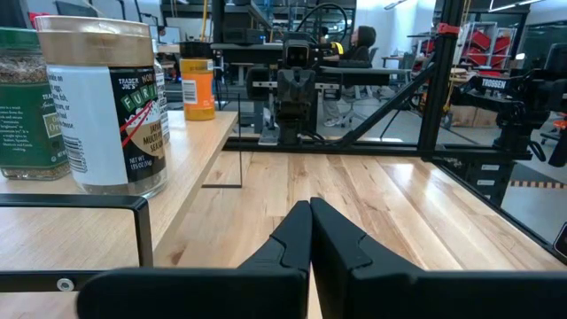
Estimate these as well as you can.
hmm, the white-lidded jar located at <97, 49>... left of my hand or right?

Left

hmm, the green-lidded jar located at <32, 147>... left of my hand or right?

Left

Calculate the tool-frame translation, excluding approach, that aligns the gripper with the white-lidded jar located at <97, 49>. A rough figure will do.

Left by 0.12 meters / up by 0.06 meters

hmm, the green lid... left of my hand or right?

Left

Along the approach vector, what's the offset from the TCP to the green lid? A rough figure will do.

0.12 meters

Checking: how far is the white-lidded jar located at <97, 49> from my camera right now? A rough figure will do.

0.16 meters

